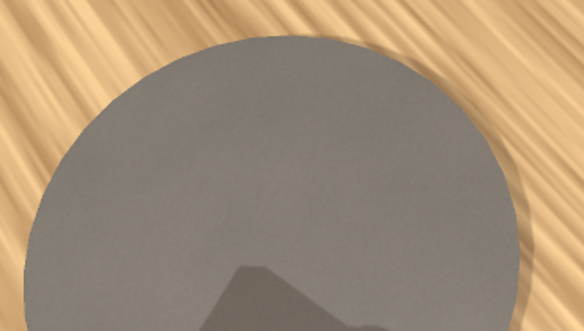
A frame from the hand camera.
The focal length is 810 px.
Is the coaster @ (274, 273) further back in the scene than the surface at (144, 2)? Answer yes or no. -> No.
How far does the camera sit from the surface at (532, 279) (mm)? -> That's 139 mm.
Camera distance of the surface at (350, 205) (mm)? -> Approximately 145 mm.
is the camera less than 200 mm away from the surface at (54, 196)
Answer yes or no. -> Yes.
